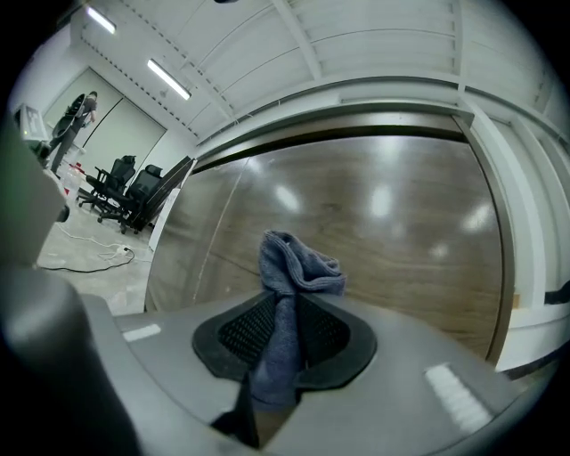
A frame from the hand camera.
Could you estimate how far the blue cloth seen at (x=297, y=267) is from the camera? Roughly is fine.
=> about 4 inches
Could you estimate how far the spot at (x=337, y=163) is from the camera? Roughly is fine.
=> about 6 inches
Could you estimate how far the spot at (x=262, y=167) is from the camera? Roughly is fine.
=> about 8 inches
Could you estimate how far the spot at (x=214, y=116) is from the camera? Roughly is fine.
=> about 83 inches
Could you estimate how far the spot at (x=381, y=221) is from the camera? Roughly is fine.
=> about 4 inches
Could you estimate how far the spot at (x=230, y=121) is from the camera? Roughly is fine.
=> about 82 inches
